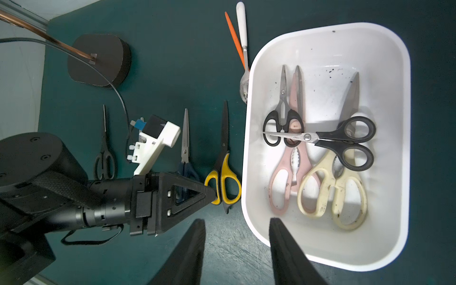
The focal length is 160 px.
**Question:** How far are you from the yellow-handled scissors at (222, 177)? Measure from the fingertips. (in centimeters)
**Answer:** Approximately 18.4 cm

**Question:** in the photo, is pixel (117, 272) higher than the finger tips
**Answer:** No

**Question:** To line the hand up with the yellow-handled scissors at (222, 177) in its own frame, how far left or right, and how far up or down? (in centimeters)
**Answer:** 1.9 cm left and 9.0 cm down

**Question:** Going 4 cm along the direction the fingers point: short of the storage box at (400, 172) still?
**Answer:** Yes

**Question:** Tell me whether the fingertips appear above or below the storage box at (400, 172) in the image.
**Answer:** Below

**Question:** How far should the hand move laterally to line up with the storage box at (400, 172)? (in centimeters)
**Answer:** 16.3 cm right

